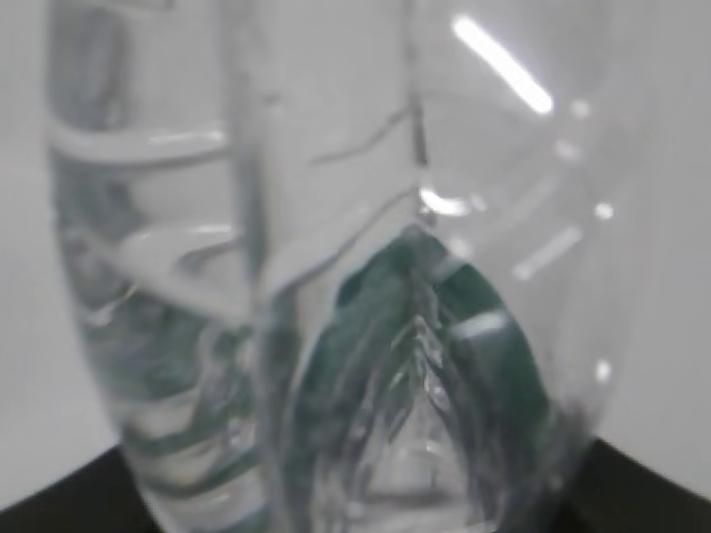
quick q: the spot at pixel x=101, y=463 farther from cam than the spot at pixel x=13, y=200? Return a boolean. false
depth of the spot at pixel x=2, y=426 approximately 25 cm
How far does the spot at pixel x=53, y=351 lie from the point of view of this shot? approximately 28 cm
Distance of the spot at pixel x=2, y=426 relative to the spot at pixel x=101, y=463? approximately 23 cm
Can you tell how far the spot at pixel x=53, y=338 is from the camera? approximately 28 cm
What's the range from the camera to the spot at pixel x=37, y=399? approximately 27 cm
In this picture, how far from the camera is the spot at pixel x=6, y=54? approximately 24 cm
How far from the spot at pixel x=53, y=338 is the spot at pixel x=37, y=399? approximately 3 cm
